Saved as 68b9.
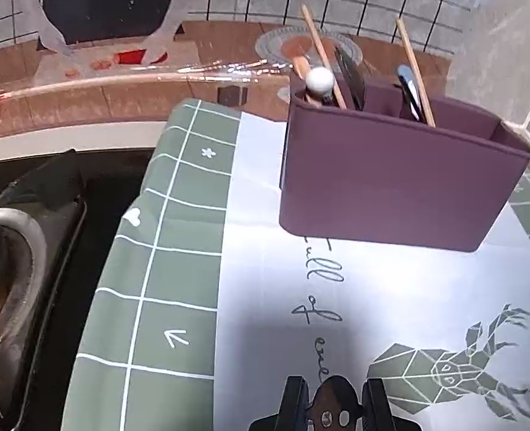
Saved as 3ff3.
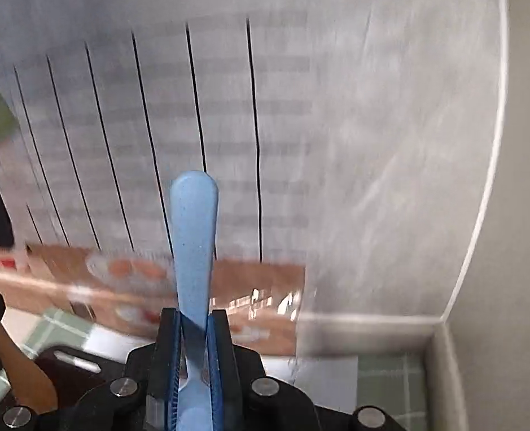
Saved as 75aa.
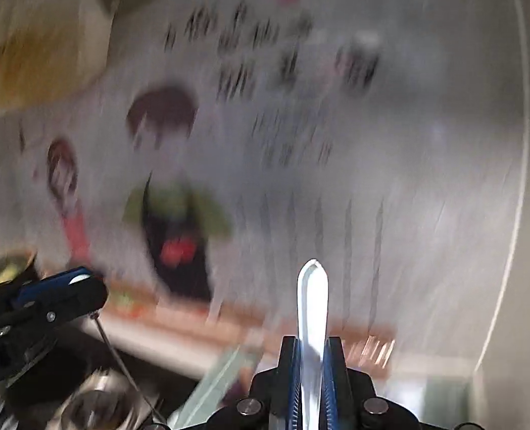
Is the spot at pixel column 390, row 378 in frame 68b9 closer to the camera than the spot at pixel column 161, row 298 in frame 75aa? yes
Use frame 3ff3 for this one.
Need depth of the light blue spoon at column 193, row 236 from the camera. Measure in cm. 9.5
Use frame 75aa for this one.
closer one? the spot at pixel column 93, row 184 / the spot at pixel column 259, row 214 spot at pixel column 259, row 214
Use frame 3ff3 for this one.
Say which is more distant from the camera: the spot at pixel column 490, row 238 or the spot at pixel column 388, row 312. spot at pixel column 388, row 312
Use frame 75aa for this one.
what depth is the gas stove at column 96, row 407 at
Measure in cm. 40.5
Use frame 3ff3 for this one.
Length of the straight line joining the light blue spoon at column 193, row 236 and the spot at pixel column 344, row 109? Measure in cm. 17.1
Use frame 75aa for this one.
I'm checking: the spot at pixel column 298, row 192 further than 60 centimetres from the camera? no
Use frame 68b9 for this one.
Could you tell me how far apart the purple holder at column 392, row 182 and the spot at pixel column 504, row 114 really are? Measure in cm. 31.3
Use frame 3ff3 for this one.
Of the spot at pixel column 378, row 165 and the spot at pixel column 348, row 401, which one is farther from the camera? spot at pixel column 348, row 401
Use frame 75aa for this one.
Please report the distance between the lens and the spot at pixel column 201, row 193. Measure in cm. 49.7
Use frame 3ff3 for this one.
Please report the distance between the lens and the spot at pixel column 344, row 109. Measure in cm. 22.7
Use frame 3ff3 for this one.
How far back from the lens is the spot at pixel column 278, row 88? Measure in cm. 22.5
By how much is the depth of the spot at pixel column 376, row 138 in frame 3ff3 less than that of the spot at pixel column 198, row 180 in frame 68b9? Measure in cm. 8.8
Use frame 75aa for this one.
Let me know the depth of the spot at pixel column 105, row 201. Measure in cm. 62.3
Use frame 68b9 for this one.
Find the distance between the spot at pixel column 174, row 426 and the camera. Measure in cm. 16.8
